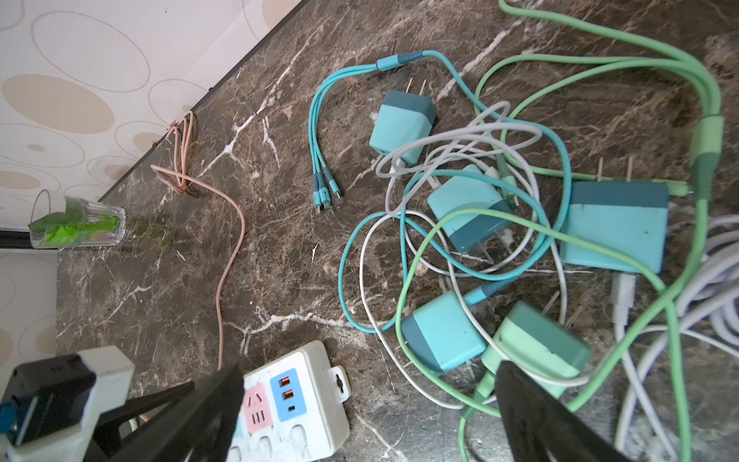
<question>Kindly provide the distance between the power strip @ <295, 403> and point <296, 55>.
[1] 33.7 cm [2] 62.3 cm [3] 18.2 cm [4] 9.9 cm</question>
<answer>[1]</answer>
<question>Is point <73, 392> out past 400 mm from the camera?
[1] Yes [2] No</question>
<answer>[2]</answer>
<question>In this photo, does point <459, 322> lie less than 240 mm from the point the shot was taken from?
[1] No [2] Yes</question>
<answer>[2]</answer>
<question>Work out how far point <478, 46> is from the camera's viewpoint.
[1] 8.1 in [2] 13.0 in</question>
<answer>[1]</answer>
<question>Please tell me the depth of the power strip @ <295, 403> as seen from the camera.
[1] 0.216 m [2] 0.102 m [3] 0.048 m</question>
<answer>[1]</answer>
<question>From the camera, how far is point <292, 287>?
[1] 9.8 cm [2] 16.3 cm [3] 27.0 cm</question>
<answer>[3]</answer>
